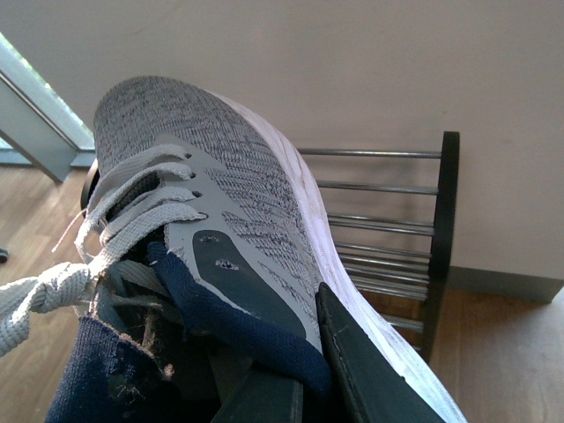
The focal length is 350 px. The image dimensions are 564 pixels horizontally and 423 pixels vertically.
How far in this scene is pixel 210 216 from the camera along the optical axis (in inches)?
4.15

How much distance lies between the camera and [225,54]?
447 mm

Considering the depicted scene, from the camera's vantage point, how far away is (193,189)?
118mm

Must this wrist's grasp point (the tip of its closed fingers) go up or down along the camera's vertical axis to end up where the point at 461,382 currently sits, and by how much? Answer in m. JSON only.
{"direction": "down", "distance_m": 0.316}

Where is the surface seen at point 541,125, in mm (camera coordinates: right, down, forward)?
(303, -105, 406)

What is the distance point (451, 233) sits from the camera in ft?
1.117

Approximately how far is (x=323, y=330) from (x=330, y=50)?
0.393 meters

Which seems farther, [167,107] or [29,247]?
[29,247]

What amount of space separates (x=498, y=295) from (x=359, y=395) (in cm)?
87.6

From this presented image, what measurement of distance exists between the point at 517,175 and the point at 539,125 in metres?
0.084

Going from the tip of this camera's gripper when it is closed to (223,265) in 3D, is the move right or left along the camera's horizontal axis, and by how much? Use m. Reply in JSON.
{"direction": "left", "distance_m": 0.022}

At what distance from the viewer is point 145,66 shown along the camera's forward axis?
505mm

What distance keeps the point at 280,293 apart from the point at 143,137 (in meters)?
0.111

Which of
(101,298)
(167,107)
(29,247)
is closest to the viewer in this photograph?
(101,298)

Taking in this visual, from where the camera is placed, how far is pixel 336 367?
69mm

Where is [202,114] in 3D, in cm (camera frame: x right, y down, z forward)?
(-3.7, -4.8, 16.4)

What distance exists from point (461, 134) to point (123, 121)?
0.411 m

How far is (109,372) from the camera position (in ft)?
0.302

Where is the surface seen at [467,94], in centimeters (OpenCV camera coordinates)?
(21.3, -13.9, 39.9)

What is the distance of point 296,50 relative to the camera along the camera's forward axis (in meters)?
0.414

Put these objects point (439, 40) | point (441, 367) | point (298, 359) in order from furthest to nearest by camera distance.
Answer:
point (441, 367) → point (439, 40) → point (298, 359)

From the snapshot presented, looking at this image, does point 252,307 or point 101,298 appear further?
point 101,298

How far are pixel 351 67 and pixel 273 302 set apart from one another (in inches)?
15.52

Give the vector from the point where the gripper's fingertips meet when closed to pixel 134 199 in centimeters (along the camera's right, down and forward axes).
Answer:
(-5.7, -2.8, 1.6)

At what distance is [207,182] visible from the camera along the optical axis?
0.125 meters

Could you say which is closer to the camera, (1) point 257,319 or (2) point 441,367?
(1) point 257,319

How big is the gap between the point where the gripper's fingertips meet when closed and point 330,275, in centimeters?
2.1
